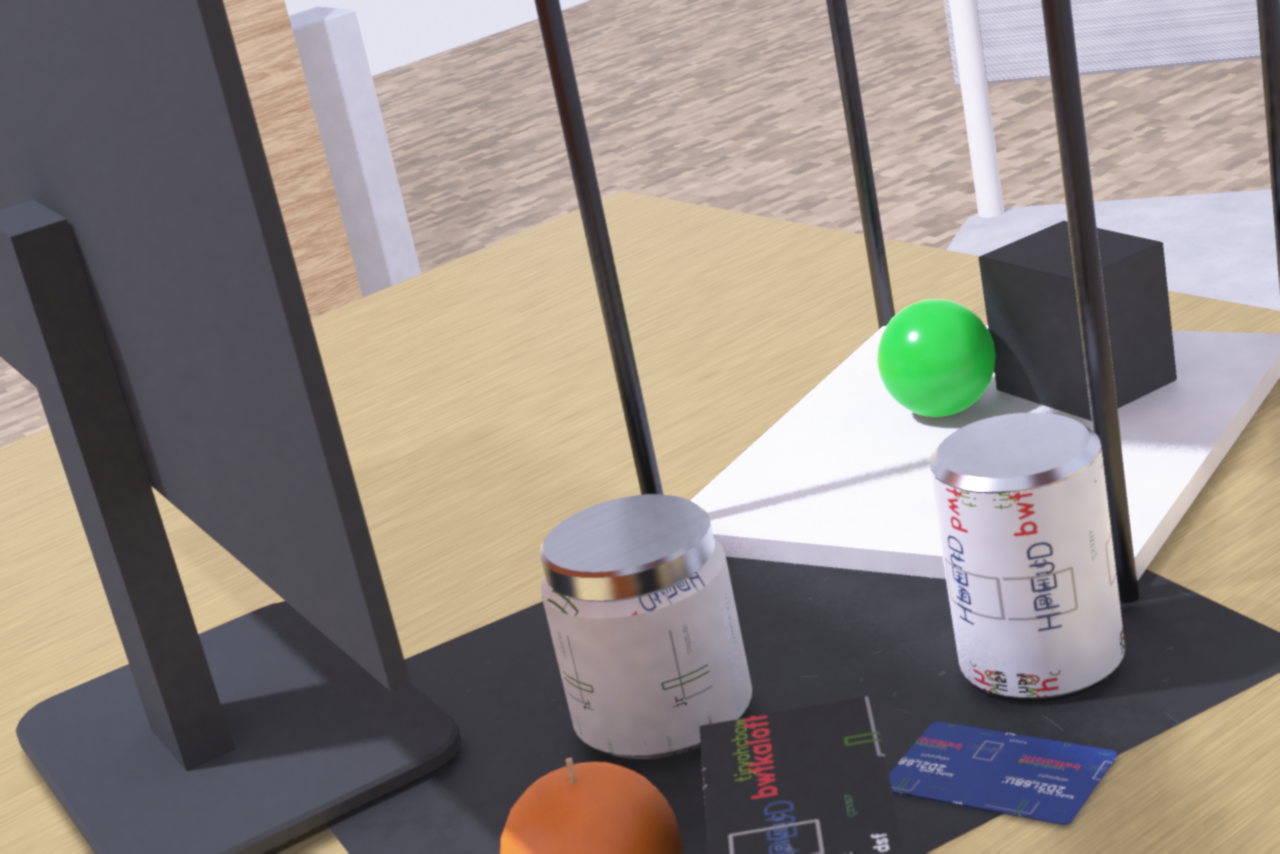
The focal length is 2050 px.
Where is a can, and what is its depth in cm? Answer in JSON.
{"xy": [1028, 555], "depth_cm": 86.8}
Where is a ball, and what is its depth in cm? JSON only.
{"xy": [936, 358], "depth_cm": 112.9}
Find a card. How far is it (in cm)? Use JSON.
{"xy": [1001, 772], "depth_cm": 85.6}
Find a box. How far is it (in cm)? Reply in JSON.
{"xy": [1051, 322], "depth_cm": 112.1}
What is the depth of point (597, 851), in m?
0.770
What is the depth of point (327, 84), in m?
3.650
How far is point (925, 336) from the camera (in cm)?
113.3
